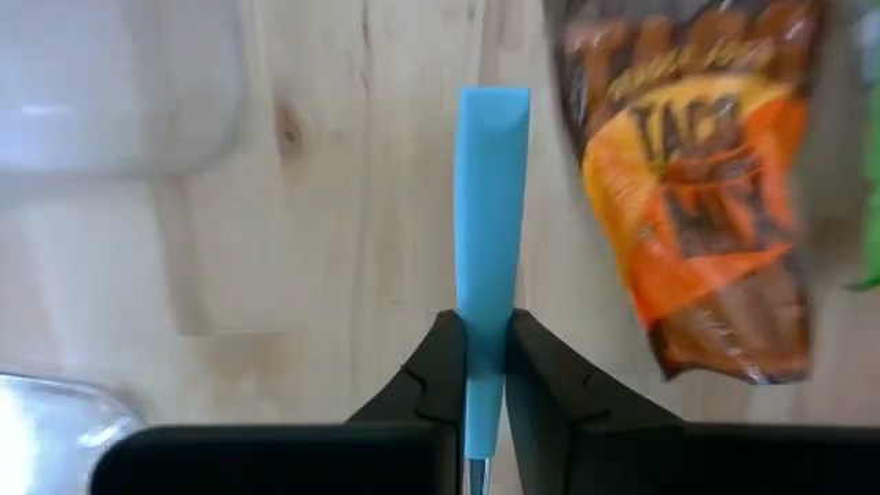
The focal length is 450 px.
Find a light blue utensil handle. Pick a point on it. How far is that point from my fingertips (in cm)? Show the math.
Where the fingertips would meet: pixel (485, 329), depth ~ 11.0 cm
Light blue utensil handle: pixel (492, 107), depth ~ 9.0 cm
Ahead = object depth - fingertip depth = 9.0 - 11.0 = -2.0 cm
Right of the fingertips ~ 0.0 cm
Down from the fingertips ~ -4.8 cm
Distance = sqrt(ahead**2 + right**2 + down**2) = sqrt((-2.0)**2 + 0.0**2 + (-4.8)**2) = 5.2 cm
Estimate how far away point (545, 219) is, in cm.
15.0
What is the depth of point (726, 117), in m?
0.138
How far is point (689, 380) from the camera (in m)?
0.160
